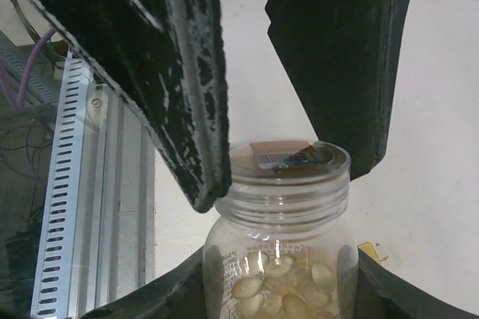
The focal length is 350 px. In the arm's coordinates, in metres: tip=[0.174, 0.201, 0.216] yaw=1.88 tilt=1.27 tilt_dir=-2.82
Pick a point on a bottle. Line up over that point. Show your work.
Bottle: at (280, 261)
Going straight down, the gripper lands at: (281, 249)
Offset right in the picture ≈ 0.002 m
Offset up in the picture ≈ -0.017 m
Picture right, in the arm's axes = (cos(yaw), sin(yaw)) = (cos(1.88), sin(1.88)) = (-0.304, 0.953)
Picture up, in the arm's axes = (-sin(yaw), cos(yaw)) = (-0.953, -0.304)
Move = offset right · picture right + offset up · picture up = 0.002 · (-0.304, 0.953) + (-0.017) · (-0.953, -0.304) = (0.016, 0.007) m
Goal = tip + move = (0.174, 0.201) + (0.016, 0.007) = (0.190, 0.208) m
Length of the move = √(0.016² + 0.007²) = 0.017 m
Lined up before the move (within 0.02 m)? 0.017 < 0.02, so yes
